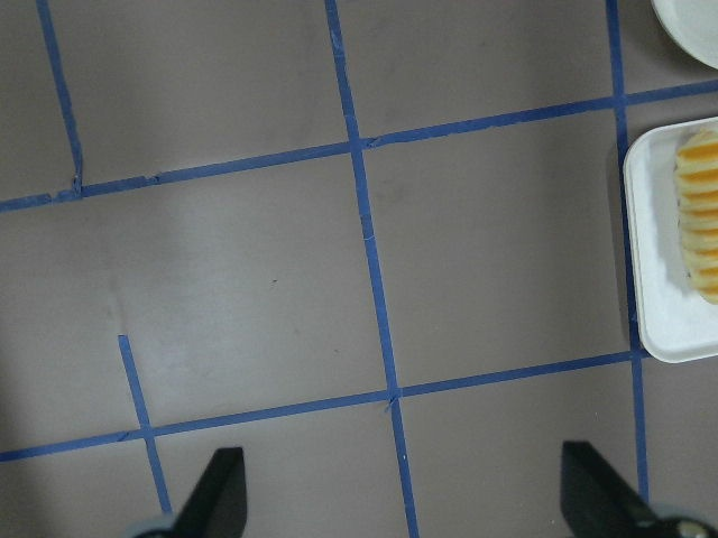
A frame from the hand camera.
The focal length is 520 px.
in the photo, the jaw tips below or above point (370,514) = Above.
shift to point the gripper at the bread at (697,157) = 27 centimetres right, then 13 centimetres up.
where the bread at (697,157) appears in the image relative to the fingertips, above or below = Above.
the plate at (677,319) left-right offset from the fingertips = 29 centimetres right.
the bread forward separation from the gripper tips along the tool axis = 29 centimetres.
